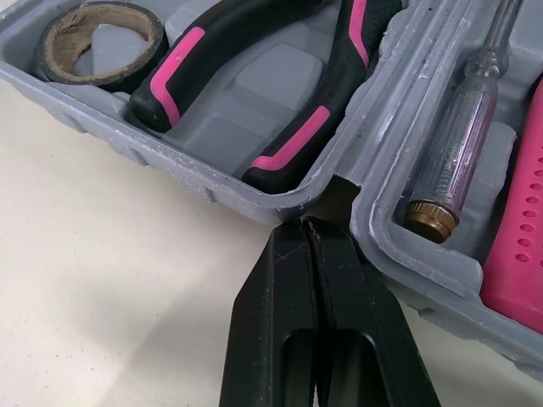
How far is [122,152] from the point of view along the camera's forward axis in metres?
0.100

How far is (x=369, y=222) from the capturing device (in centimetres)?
7.9

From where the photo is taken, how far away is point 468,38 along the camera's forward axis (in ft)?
0.376

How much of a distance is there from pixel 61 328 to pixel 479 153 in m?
0.131

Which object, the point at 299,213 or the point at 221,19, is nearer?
the point at 299,213

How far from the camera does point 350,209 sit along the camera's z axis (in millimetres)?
86

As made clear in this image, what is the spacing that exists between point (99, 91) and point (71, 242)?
47 mm

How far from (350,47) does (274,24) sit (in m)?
0.031

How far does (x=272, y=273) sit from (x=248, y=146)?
0.047 metres

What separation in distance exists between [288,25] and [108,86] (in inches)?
2.65

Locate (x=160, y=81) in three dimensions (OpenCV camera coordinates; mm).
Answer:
(-32, -34, 95)

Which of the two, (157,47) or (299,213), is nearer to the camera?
(299,213)

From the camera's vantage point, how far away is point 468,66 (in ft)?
0.364

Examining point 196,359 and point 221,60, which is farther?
point 221,60

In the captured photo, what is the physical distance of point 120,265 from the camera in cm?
9.8

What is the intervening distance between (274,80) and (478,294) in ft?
0.278

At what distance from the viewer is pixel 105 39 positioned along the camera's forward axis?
114 millimetres

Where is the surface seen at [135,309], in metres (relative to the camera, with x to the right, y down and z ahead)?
(-0.039, 0.030, 0.094)

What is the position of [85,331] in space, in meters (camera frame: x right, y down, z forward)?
(-0.052, 0.036, 0.093)

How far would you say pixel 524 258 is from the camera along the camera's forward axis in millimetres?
82

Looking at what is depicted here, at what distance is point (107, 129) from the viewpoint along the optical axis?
94 mm
